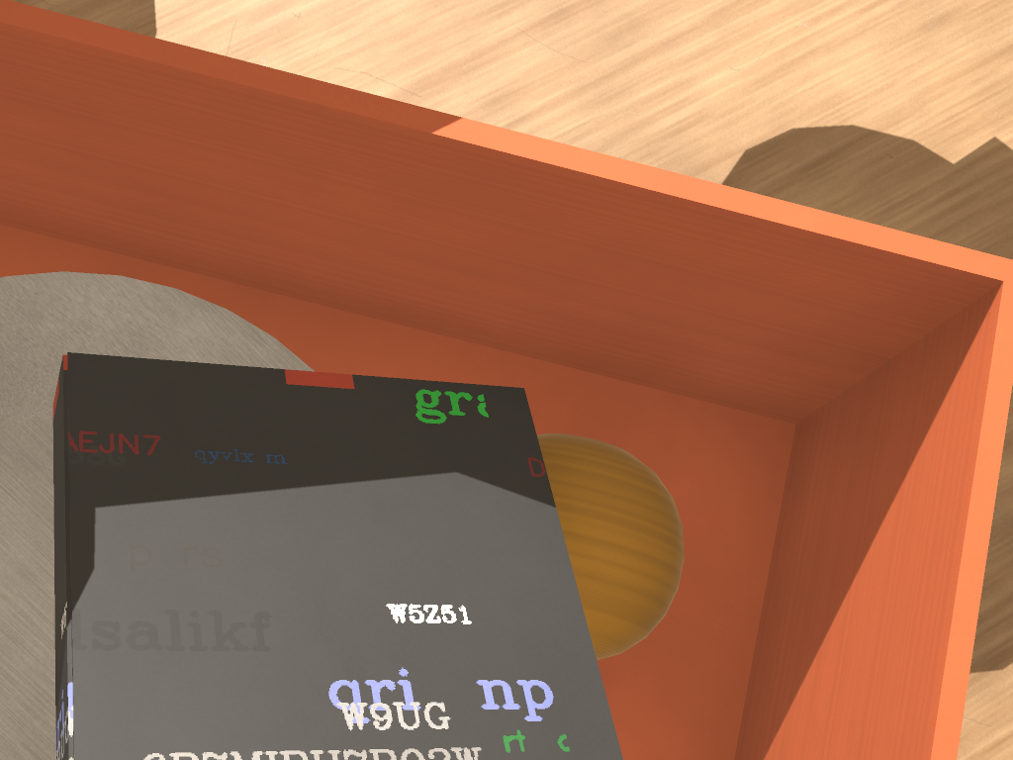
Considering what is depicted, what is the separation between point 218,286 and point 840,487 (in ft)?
0.70

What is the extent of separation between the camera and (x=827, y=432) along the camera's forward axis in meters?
0.48

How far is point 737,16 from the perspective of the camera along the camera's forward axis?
55.5 cm

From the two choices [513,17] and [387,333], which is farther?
[513,17]

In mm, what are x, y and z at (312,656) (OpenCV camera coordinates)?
(-45, 64, 352)

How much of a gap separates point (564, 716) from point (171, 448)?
117 millimetres

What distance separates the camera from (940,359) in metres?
0.39

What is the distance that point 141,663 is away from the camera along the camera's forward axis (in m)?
0.34

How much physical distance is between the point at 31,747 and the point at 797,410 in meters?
0.26

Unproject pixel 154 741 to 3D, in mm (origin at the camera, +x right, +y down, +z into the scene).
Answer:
(-75, 77, 325)

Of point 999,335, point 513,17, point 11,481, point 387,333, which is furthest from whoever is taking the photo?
point 513,17

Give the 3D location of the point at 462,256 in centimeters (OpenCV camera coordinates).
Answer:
(-1.2, -3.5, 42.9)

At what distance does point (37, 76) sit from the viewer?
0.37m

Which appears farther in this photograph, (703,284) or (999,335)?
(703,284)

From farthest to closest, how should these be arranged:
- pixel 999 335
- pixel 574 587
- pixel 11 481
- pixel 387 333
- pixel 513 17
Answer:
pixel 513 17
pixel 387 333
pixel 11 481
pixel 574 587
pixel 999 335

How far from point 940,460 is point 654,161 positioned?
0.663 ft

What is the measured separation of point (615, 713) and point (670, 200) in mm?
201

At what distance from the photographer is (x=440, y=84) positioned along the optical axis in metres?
0.54

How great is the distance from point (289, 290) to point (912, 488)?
0.716 feet

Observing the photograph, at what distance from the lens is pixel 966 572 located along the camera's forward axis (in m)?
0.34

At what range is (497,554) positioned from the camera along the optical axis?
39.1 centimetres

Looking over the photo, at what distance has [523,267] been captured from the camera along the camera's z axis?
426 millimetres

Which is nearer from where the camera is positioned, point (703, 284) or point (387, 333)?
point (703, 284)
